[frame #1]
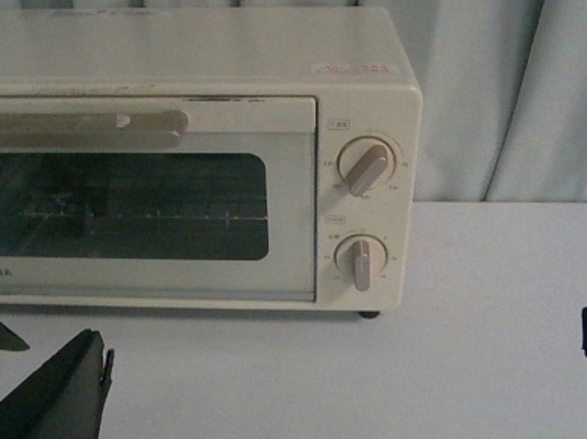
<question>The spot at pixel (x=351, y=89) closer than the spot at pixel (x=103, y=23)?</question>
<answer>Yes.</answer>
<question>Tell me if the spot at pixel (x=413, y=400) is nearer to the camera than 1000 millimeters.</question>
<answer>Yes.</answer>
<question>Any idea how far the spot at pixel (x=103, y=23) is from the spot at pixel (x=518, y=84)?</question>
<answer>375 millimeters.</answer>
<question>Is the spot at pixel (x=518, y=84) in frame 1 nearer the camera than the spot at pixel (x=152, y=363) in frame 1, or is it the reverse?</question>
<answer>The spot at pixel (x=152, y=363) in frame 1.</answer>
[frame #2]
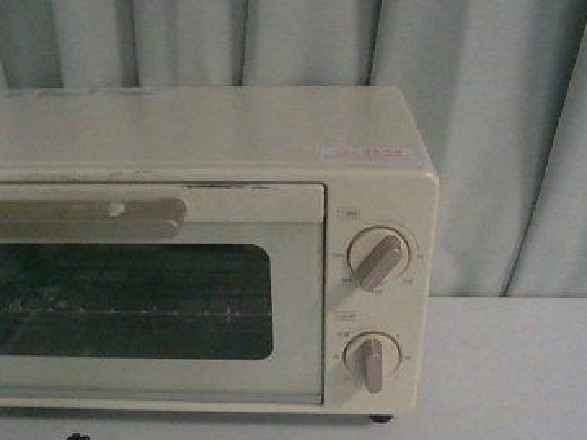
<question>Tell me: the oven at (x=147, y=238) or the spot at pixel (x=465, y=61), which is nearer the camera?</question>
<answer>The oven at (x=147, y=238).</answer>
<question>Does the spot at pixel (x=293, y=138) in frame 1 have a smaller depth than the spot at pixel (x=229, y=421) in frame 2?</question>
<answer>Yes.</answer>
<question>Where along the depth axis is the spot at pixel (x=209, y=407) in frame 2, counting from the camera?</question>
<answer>438 millimeters.</answer>
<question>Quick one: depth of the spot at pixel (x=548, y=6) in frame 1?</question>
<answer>508 millimeters.</answer>
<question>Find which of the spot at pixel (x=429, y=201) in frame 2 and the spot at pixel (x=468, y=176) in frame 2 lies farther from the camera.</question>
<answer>The spot at pixel (x=468, y=176) in frame 2.</answer>
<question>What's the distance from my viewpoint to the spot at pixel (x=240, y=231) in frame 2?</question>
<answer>382 millimeters.</answer>
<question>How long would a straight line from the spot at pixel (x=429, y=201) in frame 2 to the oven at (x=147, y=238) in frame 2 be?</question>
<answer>158 millimeters.</answer>
